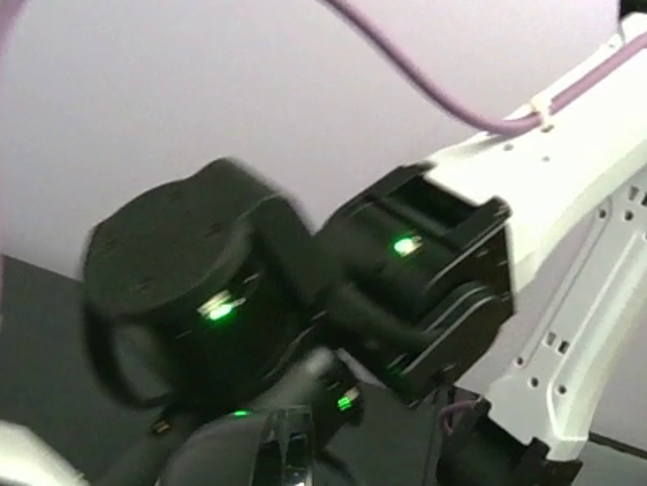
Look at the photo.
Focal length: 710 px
I want to know how far point 99,332 is from the camera.
[A] 15.0 centimeters [B] 6.1 centimeters [C] 9.5 centimeters [D] 23.7 centimeters
[D]
I want to know how far point 293,109 is from the camera.
[A] 74.7 centimeters [B] 31.1 centimeters [C] 48.2 centimeters
[A]
I want to know how far point 288,375 is from the camera.
[A] 12.3 centimeters [B] 24.8 centimeters
[B]
I want to know how far point 621,365 is from the camera.
[A] 35.4 centimeters [B] 75.6 centimeters
[B]
I want to know how far point 592,12 is from the camera.
[A] 46.2 centimeters [B] 65.6 centimeters [C] 93.1 centimeters [D] 32.5 centimeters
[B]
